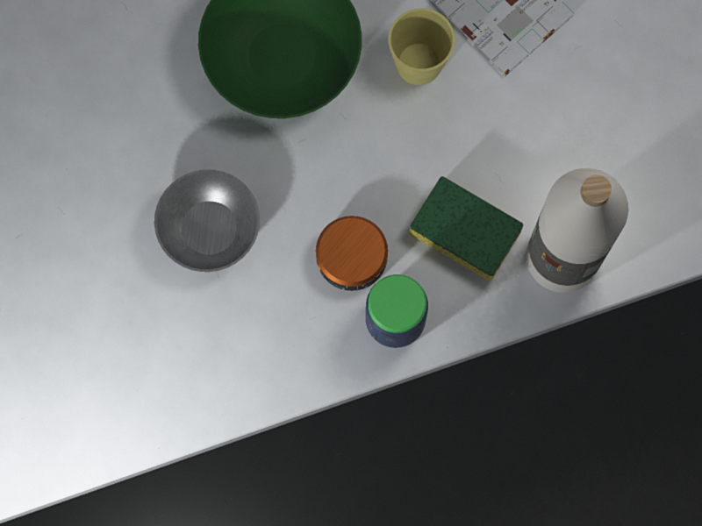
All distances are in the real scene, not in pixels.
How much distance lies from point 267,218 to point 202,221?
7.7cm

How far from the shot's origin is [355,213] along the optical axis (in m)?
2.18

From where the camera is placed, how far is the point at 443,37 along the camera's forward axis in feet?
7.13

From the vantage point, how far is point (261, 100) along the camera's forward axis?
2197 mm

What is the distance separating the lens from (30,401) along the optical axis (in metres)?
2.13

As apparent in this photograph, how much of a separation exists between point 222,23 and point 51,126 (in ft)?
0.79

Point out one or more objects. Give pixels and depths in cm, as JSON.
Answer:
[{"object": "cup", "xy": [420, 45], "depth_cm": 222.3}, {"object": "jar", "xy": [396, 310], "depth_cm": 205.3}]

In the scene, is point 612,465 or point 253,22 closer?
point 253,22

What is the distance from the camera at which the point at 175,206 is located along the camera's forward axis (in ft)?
7.11

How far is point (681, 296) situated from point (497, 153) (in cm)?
69.3

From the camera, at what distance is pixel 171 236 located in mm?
2160

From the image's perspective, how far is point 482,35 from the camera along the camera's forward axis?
2.22 metres

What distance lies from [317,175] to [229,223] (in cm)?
12.1

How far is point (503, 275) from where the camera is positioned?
216.4cm

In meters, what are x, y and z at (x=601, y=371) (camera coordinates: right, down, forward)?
(0.378, 0.164, 2.755)

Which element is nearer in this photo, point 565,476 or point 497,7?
point 497,7

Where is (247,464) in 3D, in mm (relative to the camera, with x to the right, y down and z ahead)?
(-155, 301, 2725)
